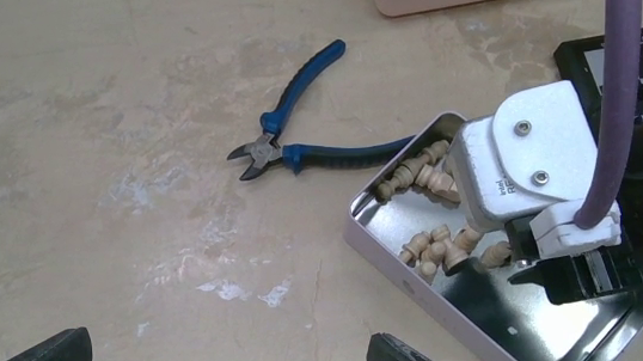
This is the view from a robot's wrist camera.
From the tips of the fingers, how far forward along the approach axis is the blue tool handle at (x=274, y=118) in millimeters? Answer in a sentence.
Measured along the approach axis, the fingertips are short of the blue tool handle at (x=274, y=118) by 285 mm.
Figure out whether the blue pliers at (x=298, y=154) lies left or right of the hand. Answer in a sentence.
In this image, the blue pliers at (x=298, y=154) sits on the gripper's right.
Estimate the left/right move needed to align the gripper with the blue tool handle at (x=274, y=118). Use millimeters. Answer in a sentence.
With respect to the gripper tips, the lateral displacement of the blue tool handle at (x=274, y=118) is 24 mm right.
